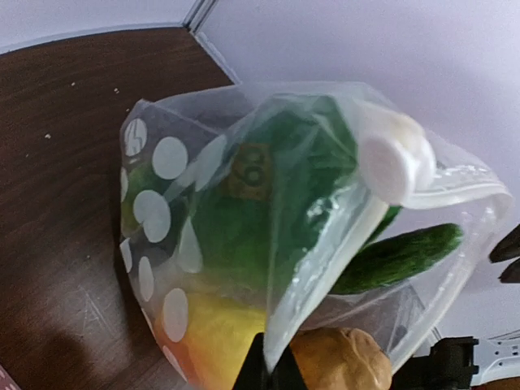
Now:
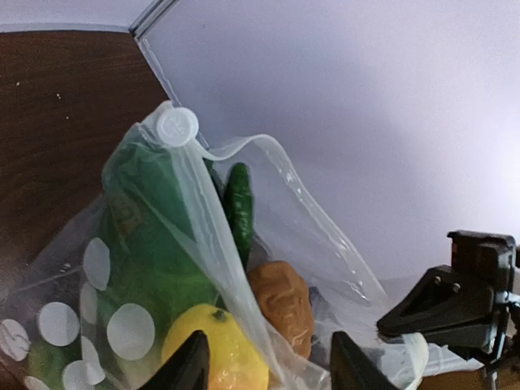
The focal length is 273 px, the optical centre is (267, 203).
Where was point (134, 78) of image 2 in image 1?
[195, 67]
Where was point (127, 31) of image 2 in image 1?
[181, 25]
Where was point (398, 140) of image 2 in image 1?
[482, 101]
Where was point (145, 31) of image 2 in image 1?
[199, 24]
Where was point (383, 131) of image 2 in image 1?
[464, 93]
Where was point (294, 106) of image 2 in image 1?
[367, 77]
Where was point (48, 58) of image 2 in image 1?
[102, 58]
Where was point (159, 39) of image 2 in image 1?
[215, 29]
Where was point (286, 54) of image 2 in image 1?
[348, 22]
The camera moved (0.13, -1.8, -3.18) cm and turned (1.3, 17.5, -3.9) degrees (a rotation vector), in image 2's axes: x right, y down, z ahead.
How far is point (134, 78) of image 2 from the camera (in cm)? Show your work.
Match in image 1: (195, 67)
Lens distortion: too large to triangulate
Estimated depth ≈ 39.2 cm
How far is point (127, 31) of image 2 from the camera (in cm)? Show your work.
Match in image 1: (181, 25)
Lens distortion: too large to triangulate
Estimated depth ≈ 43.2 cm
